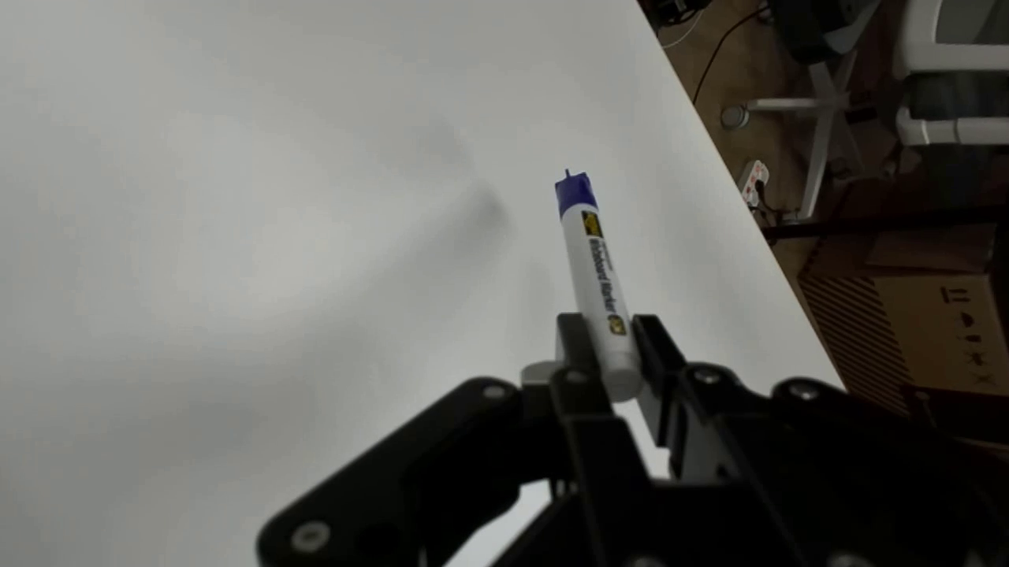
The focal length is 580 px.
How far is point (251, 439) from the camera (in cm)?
22.2
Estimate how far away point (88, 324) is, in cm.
19.2
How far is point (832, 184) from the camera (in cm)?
203.3
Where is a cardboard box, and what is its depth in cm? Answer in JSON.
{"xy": [918, 331], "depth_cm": 175.5}
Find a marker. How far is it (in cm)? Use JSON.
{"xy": [596, 268], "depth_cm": 17.9}
